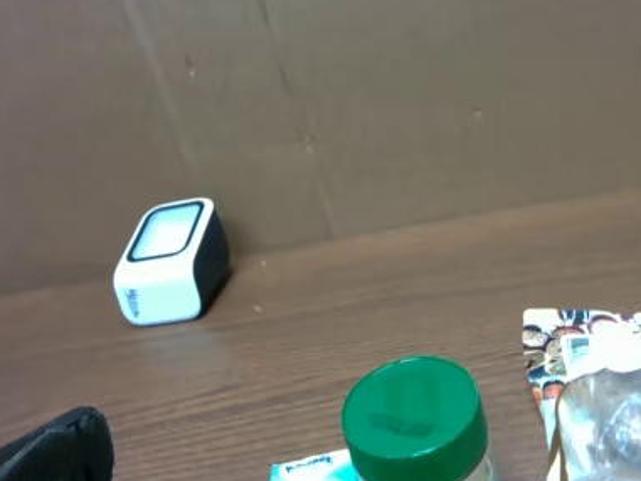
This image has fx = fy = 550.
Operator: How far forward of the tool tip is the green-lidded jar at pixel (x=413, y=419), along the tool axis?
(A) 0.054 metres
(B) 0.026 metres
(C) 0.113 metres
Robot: (C) 0.113 metres
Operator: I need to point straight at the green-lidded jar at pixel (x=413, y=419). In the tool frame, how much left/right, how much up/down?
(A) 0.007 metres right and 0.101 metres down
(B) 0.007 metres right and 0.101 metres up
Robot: (A) 0.007 metres right and 0.101 metres down
